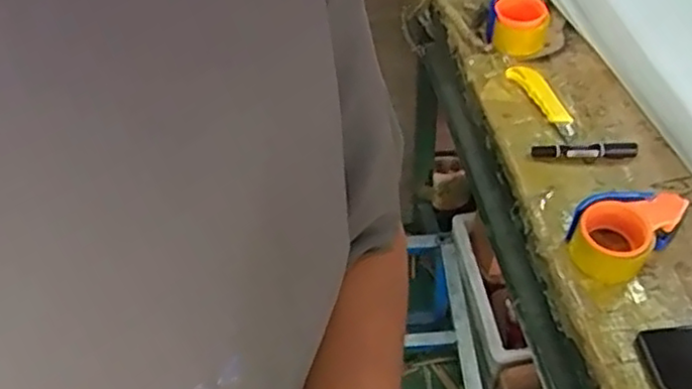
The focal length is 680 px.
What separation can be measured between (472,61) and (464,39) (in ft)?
0.23

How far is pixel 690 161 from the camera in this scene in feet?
2.86

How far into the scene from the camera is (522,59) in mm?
1070

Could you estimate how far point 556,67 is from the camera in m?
1.04

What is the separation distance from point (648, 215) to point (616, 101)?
27.2 centimetres

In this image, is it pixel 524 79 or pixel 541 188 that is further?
pixel 524 79

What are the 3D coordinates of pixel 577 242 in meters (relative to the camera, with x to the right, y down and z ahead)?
(0.275, 0.057, 0.805)

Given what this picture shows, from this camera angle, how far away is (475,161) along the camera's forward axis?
1130mm

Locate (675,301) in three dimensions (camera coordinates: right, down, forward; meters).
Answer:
(0.374, 0.122, 0.769)

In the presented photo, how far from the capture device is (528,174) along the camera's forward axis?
0.90m

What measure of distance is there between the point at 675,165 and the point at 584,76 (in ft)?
0.68

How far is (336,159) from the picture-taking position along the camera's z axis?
0.887ft

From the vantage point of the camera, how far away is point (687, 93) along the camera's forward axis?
1.01 meters

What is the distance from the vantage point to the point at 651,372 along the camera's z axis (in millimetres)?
707

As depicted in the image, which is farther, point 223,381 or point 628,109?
point 628,109

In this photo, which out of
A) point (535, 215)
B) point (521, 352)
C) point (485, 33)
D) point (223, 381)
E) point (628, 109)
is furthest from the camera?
point (521, 352)

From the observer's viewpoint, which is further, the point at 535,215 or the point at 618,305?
the point at 535,215

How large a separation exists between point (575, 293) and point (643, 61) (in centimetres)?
38.7

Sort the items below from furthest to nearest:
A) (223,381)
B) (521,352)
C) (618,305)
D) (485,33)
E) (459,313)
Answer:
(521,352)
(459,313)
(485,33)
(618,305)
(223,381)

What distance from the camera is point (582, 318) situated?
0.76 m

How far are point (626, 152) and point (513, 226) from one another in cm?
19.7

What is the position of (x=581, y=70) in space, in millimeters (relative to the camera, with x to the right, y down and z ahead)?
(357, -189, 1026)

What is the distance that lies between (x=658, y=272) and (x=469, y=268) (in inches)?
28.74
